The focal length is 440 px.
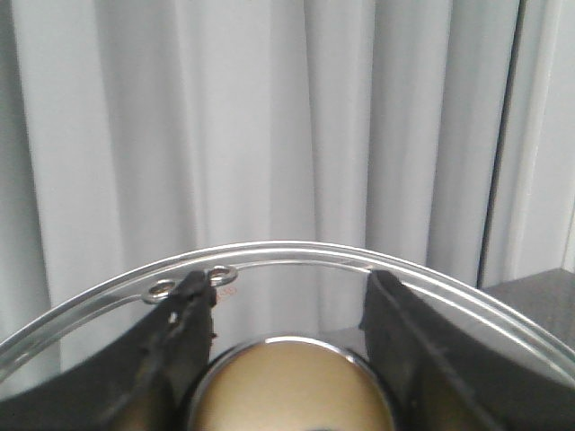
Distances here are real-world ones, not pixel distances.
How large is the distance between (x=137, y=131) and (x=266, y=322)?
0.30 meters

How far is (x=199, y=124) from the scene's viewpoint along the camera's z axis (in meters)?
0.50

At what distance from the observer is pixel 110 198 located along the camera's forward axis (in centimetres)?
45.6

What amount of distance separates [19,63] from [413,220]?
0.52m

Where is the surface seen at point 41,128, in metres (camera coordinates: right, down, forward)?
(-0.237, -0.066, 0.429)

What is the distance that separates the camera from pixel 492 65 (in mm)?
624

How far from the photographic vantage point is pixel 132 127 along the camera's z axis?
0.46 m

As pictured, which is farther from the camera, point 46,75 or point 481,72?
point 481,72

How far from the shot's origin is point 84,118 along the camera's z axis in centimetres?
42.7

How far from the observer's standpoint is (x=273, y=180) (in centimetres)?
50.9

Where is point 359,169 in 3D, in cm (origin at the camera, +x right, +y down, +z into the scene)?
(9.3, -3.7, 57.1)

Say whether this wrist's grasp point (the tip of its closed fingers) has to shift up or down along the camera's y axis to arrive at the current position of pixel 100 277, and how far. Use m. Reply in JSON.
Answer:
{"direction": "down", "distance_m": 0.053}

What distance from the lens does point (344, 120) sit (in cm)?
55.2

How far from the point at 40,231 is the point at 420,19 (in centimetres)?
50.8

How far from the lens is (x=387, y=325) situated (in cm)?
10.5

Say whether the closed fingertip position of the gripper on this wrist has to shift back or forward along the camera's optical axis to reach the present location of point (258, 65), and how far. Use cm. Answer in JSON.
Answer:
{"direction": "forward", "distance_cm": 35.1}

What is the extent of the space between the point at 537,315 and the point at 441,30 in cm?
43.2

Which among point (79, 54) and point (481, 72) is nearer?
point (79, 54)

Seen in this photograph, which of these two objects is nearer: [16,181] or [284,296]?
[16,181]

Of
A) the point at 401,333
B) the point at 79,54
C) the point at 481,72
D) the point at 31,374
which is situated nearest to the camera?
the point at 31,374

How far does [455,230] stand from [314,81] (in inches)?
13.42

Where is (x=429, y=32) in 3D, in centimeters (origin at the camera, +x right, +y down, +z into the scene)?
(17.9, -21.0, 56.8)

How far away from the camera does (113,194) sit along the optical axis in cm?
45.5

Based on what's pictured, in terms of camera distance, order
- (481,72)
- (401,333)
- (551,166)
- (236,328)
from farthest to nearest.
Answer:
(551,166) > (481,72) > (236,328) > (401,333)

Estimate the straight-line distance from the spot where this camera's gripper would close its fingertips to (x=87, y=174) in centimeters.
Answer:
38.9

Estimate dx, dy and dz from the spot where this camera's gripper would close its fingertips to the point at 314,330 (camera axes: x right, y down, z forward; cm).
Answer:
(3.7, 15.7, 51.5)

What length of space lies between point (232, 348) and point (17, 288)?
0.46 m
